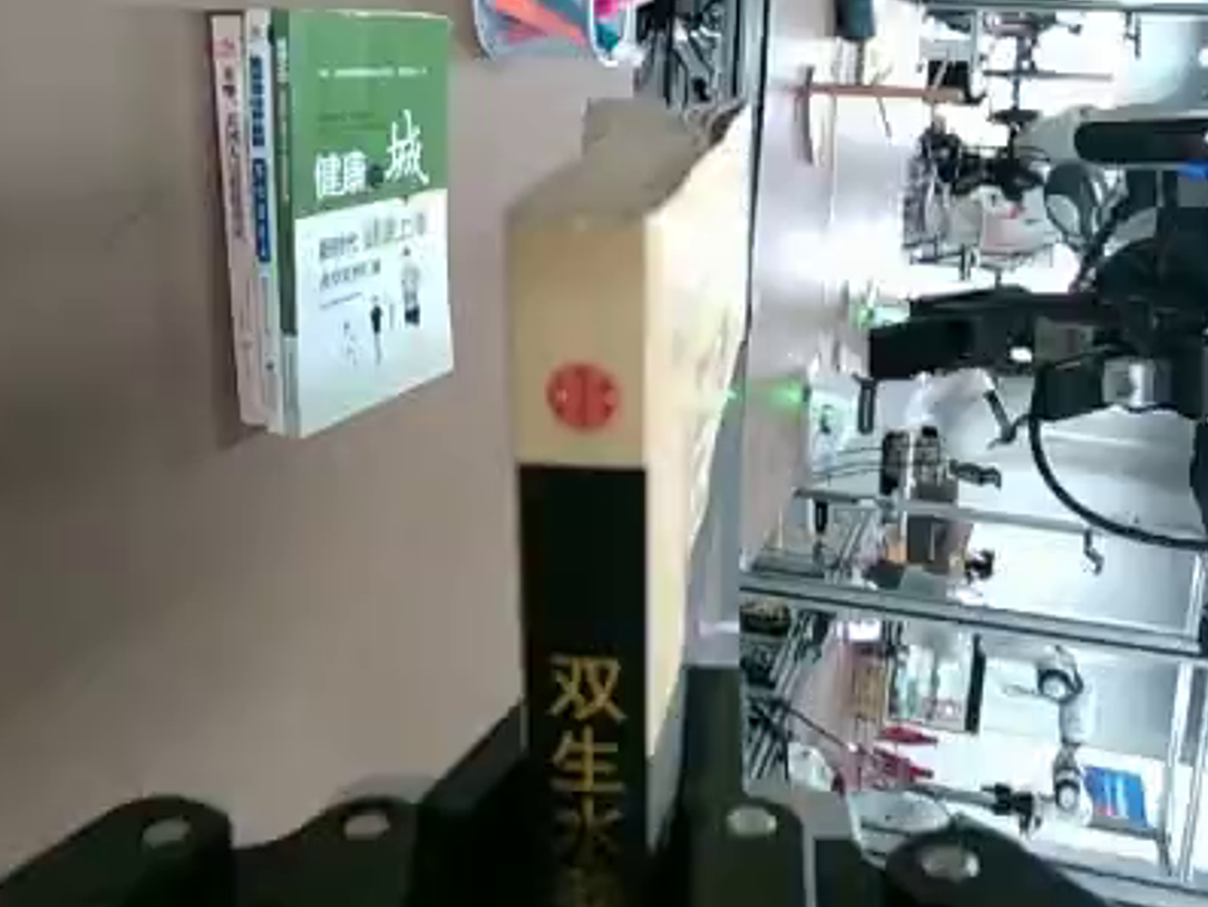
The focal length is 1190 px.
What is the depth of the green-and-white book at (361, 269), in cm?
71.1
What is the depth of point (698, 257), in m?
0.11
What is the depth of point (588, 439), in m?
0.09
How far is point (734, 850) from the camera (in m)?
0.10
